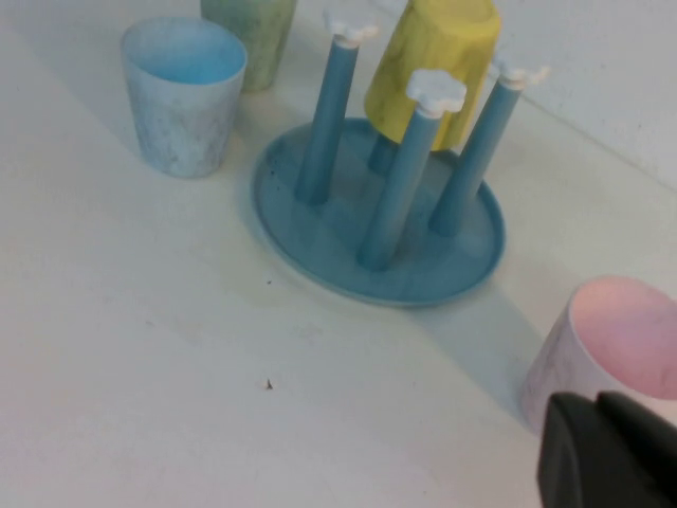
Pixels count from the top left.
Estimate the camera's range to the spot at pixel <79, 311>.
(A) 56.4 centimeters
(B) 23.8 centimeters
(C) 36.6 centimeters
(C) 36.6 centimeters
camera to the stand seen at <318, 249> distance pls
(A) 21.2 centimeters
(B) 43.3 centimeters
(B) 43.3 centimeters
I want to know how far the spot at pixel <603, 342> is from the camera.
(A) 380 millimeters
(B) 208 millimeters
(A) 380 millimeters
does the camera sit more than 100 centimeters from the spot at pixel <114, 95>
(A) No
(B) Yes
(A) No
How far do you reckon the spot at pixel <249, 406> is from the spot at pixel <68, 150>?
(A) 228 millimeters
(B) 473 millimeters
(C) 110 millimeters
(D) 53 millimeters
(A) 228 millimeters
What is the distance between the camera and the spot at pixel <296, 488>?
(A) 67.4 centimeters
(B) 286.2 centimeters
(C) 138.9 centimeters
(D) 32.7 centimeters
(D) 32.7 centimeters
